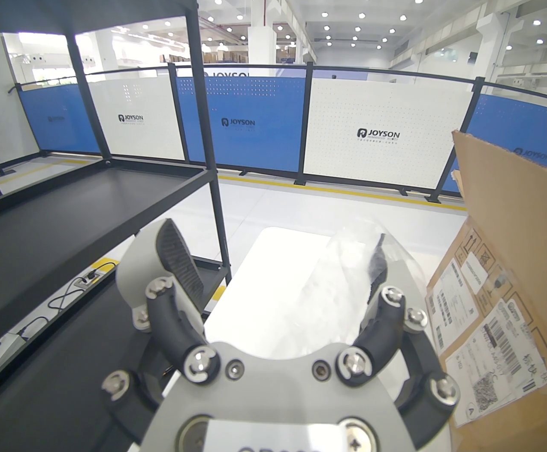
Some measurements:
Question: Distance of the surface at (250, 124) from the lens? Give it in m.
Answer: Roughly 2.24 m

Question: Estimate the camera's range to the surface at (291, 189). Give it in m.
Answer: Roughly 2.30 m

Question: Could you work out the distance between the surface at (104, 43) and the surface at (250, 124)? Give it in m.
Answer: Roughly 3.92 m

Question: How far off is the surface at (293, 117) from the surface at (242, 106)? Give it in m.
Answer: Roughly 0.56 m

